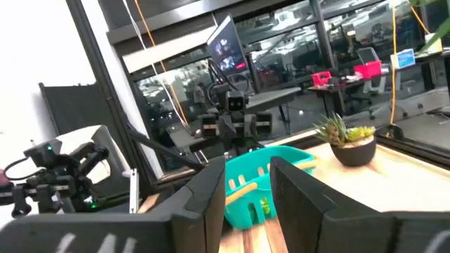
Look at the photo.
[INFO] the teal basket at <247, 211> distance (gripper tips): 34.2 centimeters
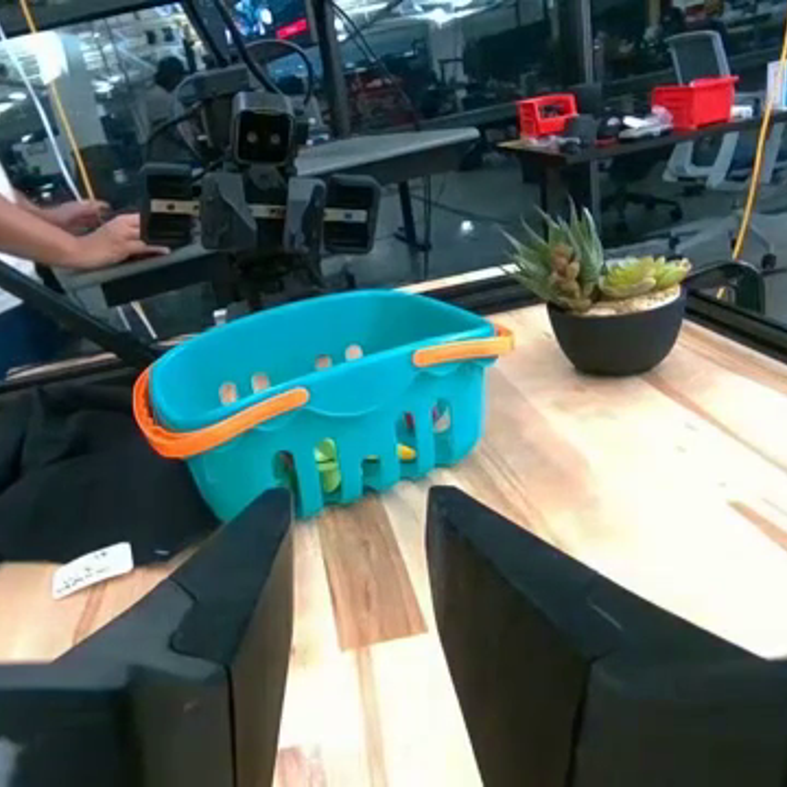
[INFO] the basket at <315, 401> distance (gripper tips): 28.8 centimeters
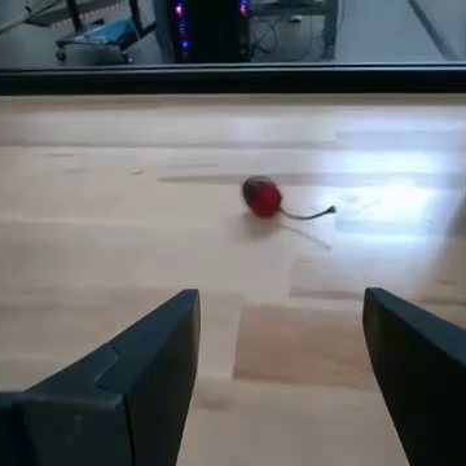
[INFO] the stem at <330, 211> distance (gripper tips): 14.4 centimeters
